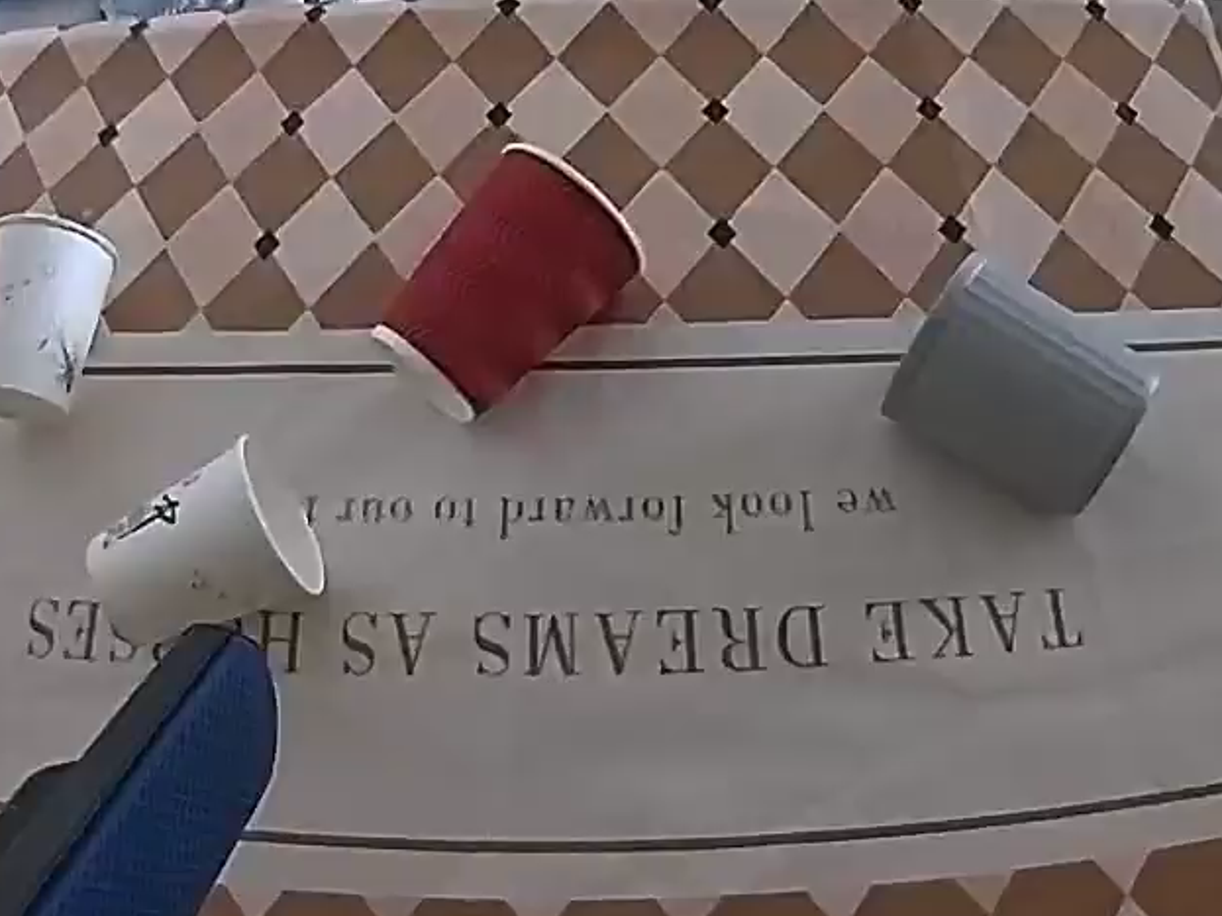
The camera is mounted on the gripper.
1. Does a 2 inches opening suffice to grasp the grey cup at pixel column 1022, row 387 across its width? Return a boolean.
False
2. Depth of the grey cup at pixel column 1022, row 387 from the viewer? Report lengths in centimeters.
~51.0 centimeters
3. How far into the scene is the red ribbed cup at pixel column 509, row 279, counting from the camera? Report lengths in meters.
~0.529 meters
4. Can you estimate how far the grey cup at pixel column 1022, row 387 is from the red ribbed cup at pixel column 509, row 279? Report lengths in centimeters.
~23.0 centimeters
